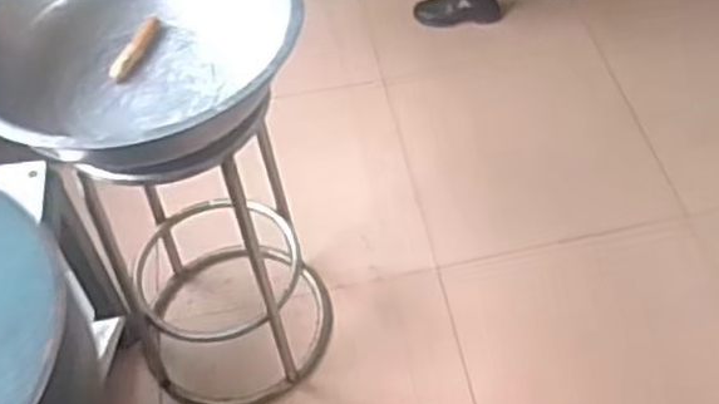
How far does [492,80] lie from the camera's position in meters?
2.21

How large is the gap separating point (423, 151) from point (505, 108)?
0.27 meters

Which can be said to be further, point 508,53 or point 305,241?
point 508,53

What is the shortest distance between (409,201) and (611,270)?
46.4cm

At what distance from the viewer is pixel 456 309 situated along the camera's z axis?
1691 mm

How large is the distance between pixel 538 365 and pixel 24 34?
1.08m

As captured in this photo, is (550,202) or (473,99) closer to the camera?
(550,202)

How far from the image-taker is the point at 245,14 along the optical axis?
3.918 ft

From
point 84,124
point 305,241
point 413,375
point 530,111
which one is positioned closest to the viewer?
point 84,124

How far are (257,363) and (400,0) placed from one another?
1186 mm

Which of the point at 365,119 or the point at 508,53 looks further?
the point at 508,53

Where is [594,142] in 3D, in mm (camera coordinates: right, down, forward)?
(588, -149, 2017)

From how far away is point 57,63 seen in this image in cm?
117.9

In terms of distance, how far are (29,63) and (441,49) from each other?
1.32m

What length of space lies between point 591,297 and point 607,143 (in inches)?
19.27

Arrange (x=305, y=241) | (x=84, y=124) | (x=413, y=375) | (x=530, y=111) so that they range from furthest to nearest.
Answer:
(x=530, y=111) > (x=305, y=241) > (x=413, y=375) > (x=84, y=124)

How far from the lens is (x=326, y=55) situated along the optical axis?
86.08 inches

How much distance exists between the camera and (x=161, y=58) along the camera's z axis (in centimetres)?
118.9

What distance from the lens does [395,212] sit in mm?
1833

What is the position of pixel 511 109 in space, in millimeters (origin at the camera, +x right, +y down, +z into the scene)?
(405, -245, 2157)

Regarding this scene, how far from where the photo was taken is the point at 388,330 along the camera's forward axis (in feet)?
5.49

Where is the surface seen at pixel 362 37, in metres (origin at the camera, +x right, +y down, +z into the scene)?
(0.009, -0.453, 2.243)

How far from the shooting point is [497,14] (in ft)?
7.31
